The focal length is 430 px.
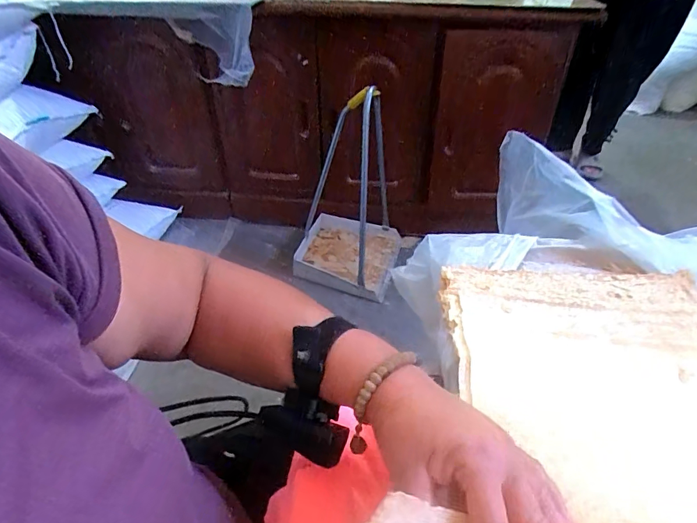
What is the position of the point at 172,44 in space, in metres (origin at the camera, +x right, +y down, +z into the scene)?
(-0.411, -0.506, 0.993)

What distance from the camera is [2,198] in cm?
19.7

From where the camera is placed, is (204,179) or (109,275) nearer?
(109,275)

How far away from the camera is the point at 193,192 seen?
136.3 cm

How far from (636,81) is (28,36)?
5.932 feet

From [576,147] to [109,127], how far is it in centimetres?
161.7

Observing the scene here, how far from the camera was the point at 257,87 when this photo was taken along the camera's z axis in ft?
3.873

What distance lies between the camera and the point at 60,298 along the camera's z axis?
21.4cm

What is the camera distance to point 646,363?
0.399 meters

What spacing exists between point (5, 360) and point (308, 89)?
1.065m

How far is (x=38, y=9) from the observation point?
2.961ft

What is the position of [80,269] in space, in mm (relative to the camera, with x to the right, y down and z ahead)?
(-147, 4, 233)

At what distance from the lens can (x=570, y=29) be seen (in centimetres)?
102.3

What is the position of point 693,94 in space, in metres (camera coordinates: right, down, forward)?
(1.690, -0.818, 2.089)

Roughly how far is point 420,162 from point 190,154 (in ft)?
2.233

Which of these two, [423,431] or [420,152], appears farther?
[420,152]

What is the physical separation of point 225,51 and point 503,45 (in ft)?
2.258

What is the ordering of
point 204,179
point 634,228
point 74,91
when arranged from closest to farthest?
point 634,228, point 74,91, point 204,179

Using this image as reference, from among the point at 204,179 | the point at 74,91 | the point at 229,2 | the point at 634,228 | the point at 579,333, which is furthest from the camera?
the point at 204,179

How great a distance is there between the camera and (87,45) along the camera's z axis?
39.17 inches

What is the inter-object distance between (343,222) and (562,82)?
2.614ft

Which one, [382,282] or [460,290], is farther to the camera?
[382,282]

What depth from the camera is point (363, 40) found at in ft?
3.057
